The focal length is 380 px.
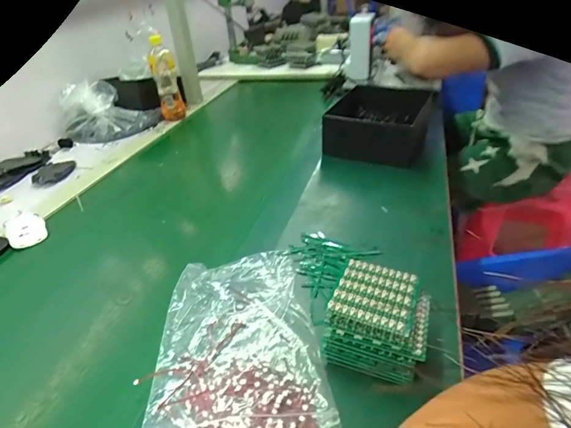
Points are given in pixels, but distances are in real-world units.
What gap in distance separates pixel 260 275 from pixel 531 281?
709mm

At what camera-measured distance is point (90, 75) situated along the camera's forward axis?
3.514 ft

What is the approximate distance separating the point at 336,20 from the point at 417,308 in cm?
167.0

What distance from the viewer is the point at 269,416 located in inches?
13.41

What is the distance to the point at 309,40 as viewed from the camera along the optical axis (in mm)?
1686

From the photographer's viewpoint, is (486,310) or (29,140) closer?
(486,310)

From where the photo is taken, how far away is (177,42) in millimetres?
1129

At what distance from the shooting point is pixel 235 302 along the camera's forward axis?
0.469 m

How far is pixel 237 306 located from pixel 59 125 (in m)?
0.841

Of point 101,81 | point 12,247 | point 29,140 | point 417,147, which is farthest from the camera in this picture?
point 101,81

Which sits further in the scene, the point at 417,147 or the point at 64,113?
the point at 64,113

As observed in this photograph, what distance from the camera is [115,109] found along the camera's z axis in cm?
105.3

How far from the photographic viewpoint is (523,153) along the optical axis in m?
1.131

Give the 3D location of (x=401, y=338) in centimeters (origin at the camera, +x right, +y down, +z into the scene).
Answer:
(10.8, 11.7, 35.5)

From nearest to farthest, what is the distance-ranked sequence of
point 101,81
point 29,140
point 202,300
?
point 202,300
point 29,140
point 101,81

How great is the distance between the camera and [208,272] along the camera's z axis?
50.4cm

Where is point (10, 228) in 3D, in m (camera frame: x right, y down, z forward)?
(-0.474, 0.026, 0.655)

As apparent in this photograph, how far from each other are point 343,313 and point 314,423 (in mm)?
101

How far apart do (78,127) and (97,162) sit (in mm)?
190

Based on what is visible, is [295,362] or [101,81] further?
[101,81]

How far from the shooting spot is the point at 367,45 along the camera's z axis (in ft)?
3.506

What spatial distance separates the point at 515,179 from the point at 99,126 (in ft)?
4.059

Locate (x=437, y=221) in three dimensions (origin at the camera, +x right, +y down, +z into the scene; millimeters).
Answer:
(345, 16, 865)
